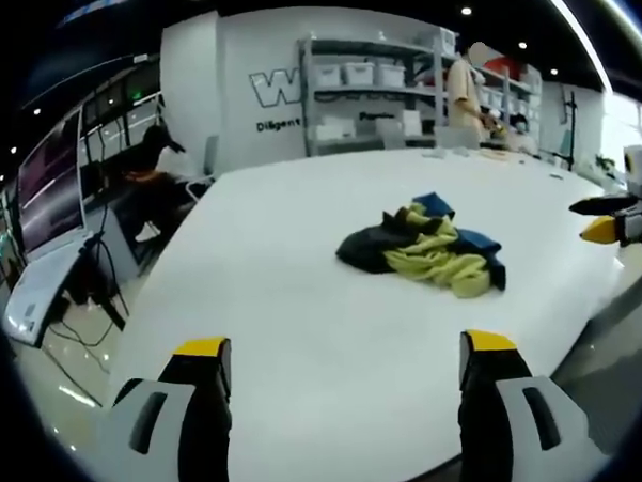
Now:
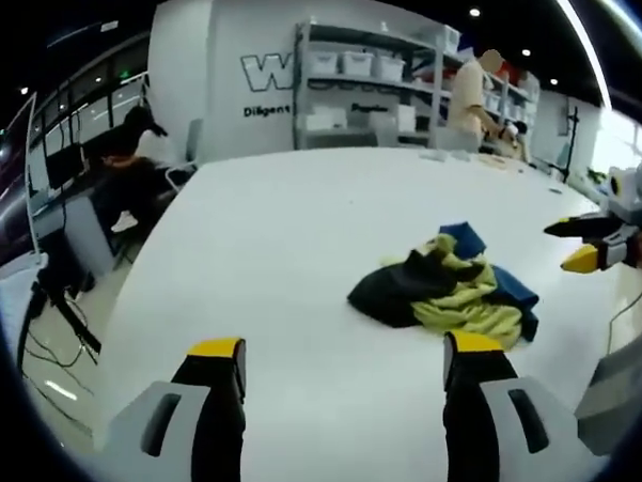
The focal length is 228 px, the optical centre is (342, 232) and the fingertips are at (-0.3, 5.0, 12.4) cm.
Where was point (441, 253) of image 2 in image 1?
[405, 212]
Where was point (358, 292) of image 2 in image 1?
[343, 248]
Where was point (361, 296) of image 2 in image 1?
[345, 251]
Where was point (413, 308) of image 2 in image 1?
[386, 256]
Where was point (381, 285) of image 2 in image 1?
[360, 240]
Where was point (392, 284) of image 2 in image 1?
[368, 239]
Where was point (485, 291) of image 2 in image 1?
[447, 240]
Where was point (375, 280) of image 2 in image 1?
[356, 237]
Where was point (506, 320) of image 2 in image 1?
[471, 264]
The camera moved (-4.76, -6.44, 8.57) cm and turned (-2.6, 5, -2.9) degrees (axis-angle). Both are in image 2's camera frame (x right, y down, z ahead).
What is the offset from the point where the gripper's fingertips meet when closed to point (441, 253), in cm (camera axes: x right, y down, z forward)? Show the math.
Match in image 1: (405, 212)
Lens distortion: too large to triangulate
Depth by eye ≈ 24.3 cm
Right of the camera ≈ 11.4 cm
Down from the camera ≈ 2.4 cm
Offset = (right, down, depth) - fingertips = (11.4, 2.4, 24.3) - (-0.3, 5.0, 12.4) = (11.7, -2.6, 11.9) cm
Between the fingers? no
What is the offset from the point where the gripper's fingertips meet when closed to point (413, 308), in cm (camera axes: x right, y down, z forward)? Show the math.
Match in image 1: (386, 256)
Lens distortion: too large to triangulate
Depth by eye ≈ 24.1 cm
Right of the camera ≈ 8.2 cm
Down from the camera ≈ 8.6 cm
Offset = (right, down, depth) - fingertips = (8.2, 8.6, 24.1) - (-0.3, 5.0, 12.4) = (8.5, 3.6, 11.7) cm
Between the fingers? no
